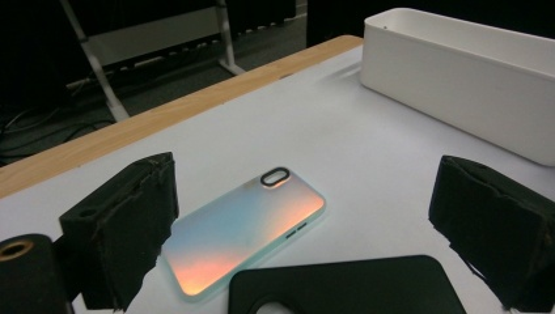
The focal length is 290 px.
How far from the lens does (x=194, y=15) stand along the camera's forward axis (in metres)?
1.60

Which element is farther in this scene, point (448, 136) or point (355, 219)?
point (448, 136)

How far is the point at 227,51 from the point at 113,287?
1.91 metres

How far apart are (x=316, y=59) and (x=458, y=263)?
0.44m

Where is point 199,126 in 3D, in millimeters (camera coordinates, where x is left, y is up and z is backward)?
(105, 42, -382)

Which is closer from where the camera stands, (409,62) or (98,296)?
(98,296)

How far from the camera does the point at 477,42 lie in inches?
14.46

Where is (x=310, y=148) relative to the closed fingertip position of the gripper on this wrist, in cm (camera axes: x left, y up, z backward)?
(-3.0, 1.8, -22.5)

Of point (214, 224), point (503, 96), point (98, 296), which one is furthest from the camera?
point (503, 96)

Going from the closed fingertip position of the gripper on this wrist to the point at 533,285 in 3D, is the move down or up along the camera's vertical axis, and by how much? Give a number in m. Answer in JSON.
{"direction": "down", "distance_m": 0.021}

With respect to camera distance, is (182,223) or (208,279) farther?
(182,223)

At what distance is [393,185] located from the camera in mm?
292

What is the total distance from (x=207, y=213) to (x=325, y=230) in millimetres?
111

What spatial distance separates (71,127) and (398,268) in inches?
69.54

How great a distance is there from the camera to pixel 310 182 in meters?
0.30

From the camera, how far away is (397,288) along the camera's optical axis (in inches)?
8.09

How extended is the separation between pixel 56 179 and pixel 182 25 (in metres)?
1.52

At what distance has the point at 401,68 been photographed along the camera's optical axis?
0.37m

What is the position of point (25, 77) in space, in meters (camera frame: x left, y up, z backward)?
(1.187, 0.375, -1.328)

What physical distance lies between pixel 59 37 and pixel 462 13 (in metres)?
1.74

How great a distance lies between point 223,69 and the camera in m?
1.94

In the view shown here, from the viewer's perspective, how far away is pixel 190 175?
0.31 m

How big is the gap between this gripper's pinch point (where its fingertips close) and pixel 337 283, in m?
0.13

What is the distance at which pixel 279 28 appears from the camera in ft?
8.22

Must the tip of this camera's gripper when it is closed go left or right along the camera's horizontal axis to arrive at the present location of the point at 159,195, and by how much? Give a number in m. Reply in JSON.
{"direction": "left", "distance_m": 0.043}

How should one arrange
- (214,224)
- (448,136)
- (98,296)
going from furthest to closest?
1. (448,136)
2. (214,224)
3. (98,296)

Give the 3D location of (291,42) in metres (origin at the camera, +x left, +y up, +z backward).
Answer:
(-0.108, 0.917, -2.262)
